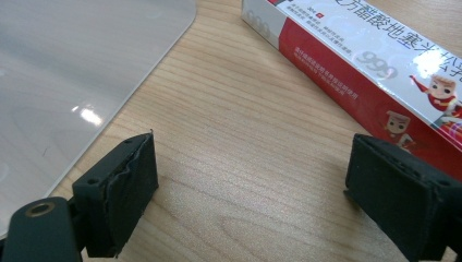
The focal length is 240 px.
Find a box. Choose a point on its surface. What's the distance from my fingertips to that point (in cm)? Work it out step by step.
Where the fingertips would meet: pixel (249, 149), depth ≈ 11.2 cm
Box: pixel (387, 73), depth ≈ 9.8 cm
Ahead = object depth − fingertip depth = 9.8 − 11.2 = -1.4 cm
Right of the fingertips ≈ 5.7 cm
Down from the fingertips ≈ -3.2 cm
Distance = √(ahead² + right² + down²) = √((-1.4)² + 5.7² + (-3.2)²) = 6.7 cm
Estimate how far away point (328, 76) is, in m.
0.116
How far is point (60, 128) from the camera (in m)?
0.114
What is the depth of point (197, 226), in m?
0.094
